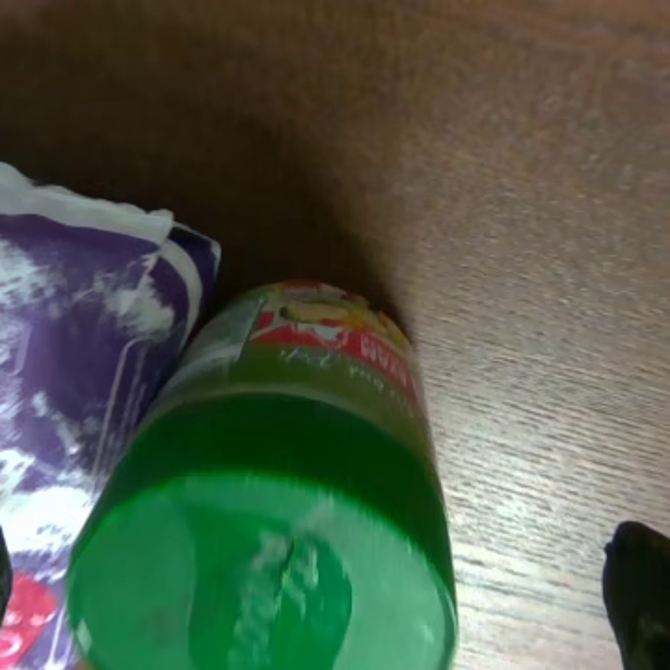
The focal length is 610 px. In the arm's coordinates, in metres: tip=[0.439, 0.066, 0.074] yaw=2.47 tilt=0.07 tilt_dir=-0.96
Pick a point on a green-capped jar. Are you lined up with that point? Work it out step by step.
Green-capped jar: at (261, 561)
Spot straight below the gripper: (298, 554)
Gap right in the image ~ -0.006 m
Gap up in the image ~ 0.001 m
Image right, in the arm's axes = (cos(yaw), sin(yaw)) = (cos(2.47), sin(2.47)) = (-0.783, 0.622)
Image up, in the arm's axes = (-sin(yaw), cos(yaw)) = (-0.622, -0.783)
Move = gap right * image right + gap up * image up = -0.006 * (-0.783, 0.622) + 0.001 * (-0.622, -0.783) = (0.004, -0.005) m
Target = tip + move = (0.439, 0.066) + (0.004, -0.005) = (0.443, 0.061) m
Distance to move = sqrt(0.004**2 + (-0.005)**2) = 0.006 m
Lined up (within 0.02 m)? 0.006 < 0.02, so yes
